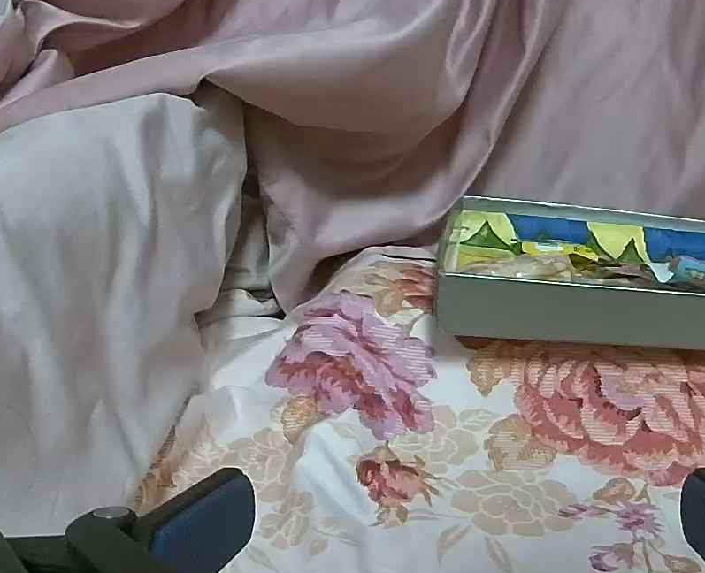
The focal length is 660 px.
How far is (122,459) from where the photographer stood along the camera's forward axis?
0.949 ft

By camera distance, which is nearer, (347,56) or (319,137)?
(347,56)

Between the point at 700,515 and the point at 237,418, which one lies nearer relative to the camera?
the point at 700,515

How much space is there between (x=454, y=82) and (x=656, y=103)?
0.246 m

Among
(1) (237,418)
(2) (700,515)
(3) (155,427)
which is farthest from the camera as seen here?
(1) (237,418)

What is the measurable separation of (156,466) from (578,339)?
241 mm

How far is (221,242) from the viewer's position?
441mm

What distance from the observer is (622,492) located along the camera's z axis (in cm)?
33.0

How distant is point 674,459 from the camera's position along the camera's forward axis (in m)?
0.347

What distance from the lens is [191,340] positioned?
1.260ft

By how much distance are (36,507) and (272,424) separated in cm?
18.4

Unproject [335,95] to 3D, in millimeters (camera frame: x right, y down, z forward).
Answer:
(-14, -134, 452)

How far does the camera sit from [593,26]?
63.8cm

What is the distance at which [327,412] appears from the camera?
38.2 cm

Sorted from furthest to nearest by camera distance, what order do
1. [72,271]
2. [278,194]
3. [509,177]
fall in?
[509,177], [278,194], [72,271]

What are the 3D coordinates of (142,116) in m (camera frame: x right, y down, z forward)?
(-0.122, -0.096, 0.358)

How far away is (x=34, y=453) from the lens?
9.31 inches

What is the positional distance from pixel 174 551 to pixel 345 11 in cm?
51.7

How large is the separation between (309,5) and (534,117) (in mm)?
264

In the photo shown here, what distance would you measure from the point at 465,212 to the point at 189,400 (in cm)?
32.6

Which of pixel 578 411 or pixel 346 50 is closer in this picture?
pixel 578 411

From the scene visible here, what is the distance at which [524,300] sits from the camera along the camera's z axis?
357mm

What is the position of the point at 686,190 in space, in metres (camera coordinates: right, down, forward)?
(0.348, -0.105, 0.629)
